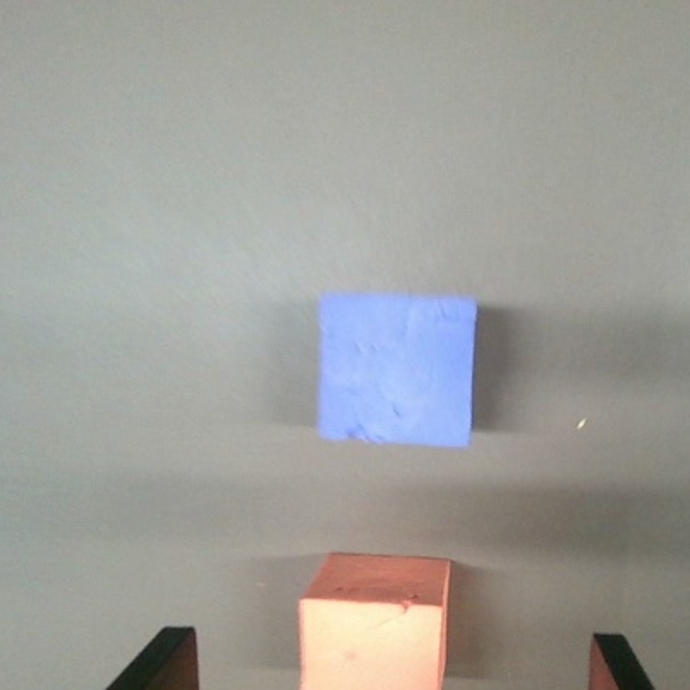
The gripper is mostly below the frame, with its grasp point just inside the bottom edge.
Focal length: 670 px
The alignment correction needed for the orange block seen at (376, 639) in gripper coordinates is 1.5 cm to the left and 4.3 cm down.
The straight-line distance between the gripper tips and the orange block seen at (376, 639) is 12.6 cm.
